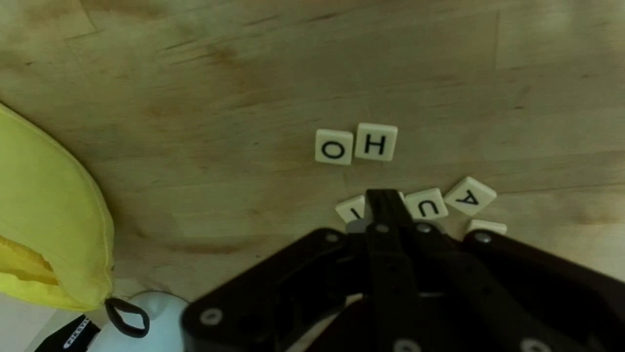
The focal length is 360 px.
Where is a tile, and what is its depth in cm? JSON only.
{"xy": [471, 194], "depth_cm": 18.6}
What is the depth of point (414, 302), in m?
0.083
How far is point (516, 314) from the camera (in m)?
0.078
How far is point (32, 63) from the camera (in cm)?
18.6
